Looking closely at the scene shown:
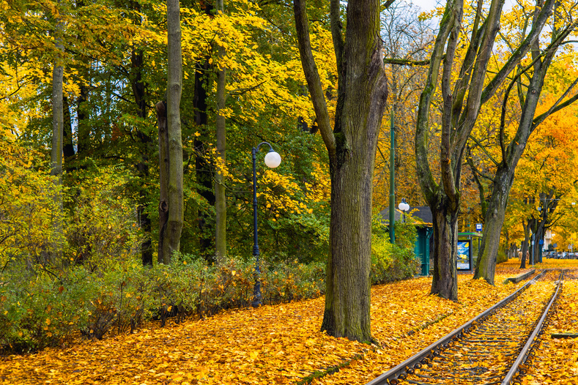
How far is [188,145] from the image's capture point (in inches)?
727

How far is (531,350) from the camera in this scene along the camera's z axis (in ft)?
27.4

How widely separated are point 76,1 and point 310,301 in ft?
41.7

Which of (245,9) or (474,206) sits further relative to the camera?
(474,206)

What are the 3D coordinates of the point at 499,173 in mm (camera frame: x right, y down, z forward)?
(8579, -762, 21358)

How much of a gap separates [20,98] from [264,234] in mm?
12280

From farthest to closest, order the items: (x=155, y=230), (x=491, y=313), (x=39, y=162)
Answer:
(x=155, y=230)
(x=39, y=162)
(x=491, y=313)

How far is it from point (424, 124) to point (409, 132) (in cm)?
1771

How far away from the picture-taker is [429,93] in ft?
50.5

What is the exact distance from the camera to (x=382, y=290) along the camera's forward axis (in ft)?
61.5

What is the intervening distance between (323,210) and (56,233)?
36.6ft

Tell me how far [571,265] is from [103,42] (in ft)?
177

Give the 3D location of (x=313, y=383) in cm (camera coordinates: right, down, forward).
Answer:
(29, 232, 645)

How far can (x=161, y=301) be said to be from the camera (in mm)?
11096

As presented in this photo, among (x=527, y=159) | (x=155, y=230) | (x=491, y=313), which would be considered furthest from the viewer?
(x=527, y=159)

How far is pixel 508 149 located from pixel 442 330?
42.5 ft

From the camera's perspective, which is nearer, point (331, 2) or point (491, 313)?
point (331, 2)

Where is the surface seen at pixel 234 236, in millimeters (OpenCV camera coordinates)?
(-2217, 1793, 21615)

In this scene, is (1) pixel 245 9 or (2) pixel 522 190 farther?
(2) pixel 522 190

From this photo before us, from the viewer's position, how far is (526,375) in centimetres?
675

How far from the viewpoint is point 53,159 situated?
584 inches

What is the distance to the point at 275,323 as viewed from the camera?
1087 centimetres

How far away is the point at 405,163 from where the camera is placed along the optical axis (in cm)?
3498
